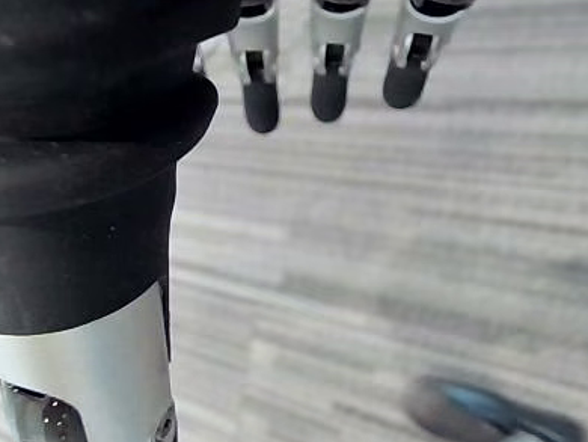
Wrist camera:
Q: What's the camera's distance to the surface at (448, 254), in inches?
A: Roughly 21.4 inches from the viewpoint.
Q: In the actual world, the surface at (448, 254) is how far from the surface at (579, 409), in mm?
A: About 201 millimetres, straight-line.
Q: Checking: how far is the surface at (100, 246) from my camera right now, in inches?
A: Maybe 2.8 inches.
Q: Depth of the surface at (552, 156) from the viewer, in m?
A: I'd say 0.487 metres.
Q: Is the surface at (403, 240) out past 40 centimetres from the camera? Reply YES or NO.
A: YES
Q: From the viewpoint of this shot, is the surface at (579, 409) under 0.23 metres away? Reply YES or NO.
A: NO
